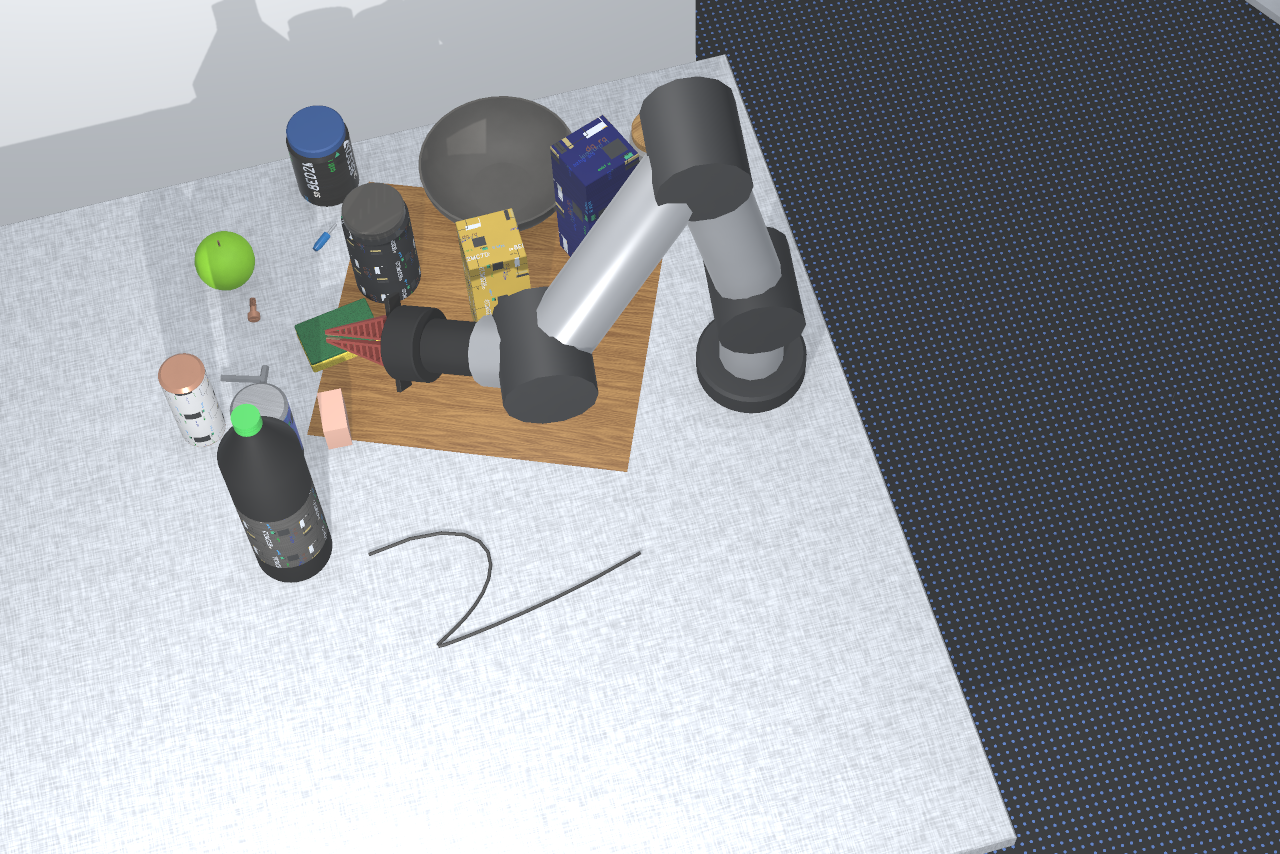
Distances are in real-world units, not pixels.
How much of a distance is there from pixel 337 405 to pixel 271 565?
0.21 metres

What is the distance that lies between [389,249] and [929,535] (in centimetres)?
127.0

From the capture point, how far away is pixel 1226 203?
3847mm

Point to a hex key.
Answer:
[248, 378]

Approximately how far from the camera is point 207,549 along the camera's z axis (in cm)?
256.1

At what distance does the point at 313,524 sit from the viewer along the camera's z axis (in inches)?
96.90

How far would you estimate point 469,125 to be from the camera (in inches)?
110.08

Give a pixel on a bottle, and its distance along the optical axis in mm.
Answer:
[274,495], 2354 mm

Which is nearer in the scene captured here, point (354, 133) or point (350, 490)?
point (350, 490)

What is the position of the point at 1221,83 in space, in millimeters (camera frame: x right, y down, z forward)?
(1032, -610, 3970)

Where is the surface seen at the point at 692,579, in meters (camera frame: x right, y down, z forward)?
(0.059, 0.172, 2.528)

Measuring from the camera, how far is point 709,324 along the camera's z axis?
2650 mm

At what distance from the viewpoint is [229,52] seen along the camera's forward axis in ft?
9.49

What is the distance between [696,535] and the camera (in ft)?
8.38

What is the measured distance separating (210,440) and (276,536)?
0.768ft

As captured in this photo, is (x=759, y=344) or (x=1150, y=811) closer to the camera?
(x=759, y=344)

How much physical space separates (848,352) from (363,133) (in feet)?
3.27

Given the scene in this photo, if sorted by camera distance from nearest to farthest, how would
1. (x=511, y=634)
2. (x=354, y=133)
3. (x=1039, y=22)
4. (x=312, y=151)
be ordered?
(x=511, y=634), (x=312, y=151), (x=354, y=133), (x=1039, y=22)

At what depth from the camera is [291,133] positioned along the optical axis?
2.69 meters
